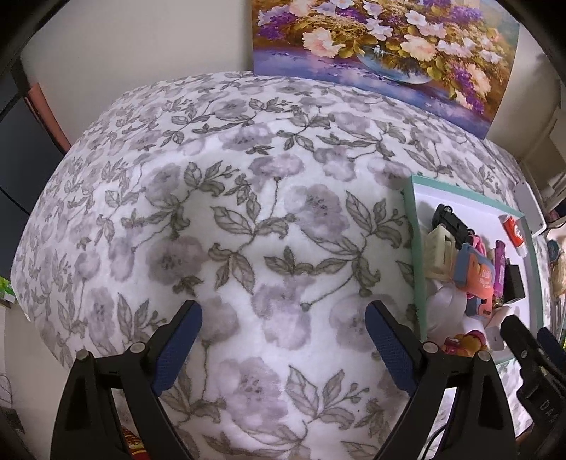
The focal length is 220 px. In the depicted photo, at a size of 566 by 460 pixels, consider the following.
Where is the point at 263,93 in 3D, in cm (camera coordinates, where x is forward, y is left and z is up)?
(34.3, 3.6, 28.4)

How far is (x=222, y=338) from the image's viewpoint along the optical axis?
0.18 meters

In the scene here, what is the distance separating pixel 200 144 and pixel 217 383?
293 millimetres

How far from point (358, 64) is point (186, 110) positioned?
14.11 inches

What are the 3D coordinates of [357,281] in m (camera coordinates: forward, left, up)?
(0.200, -0.073, -0.037)

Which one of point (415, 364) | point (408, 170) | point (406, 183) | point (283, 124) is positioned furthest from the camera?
point (283, 124)

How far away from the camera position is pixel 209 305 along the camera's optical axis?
0.19 meters

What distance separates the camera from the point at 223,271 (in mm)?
206

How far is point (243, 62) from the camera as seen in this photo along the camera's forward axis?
1.308ft

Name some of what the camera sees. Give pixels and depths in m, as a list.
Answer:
- tray (418,248): 0.187 m

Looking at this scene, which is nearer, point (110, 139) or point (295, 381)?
point (295, 381)

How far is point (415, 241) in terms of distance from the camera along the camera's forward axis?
7.82 inches

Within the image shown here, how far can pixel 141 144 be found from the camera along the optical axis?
0.30 m

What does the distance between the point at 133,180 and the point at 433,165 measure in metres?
0.46

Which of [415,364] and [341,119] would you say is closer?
[415,364]

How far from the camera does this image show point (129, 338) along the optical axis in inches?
6.90

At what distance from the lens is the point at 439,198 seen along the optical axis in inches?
9.31

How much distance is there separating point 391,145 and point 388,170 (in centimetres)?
5.9
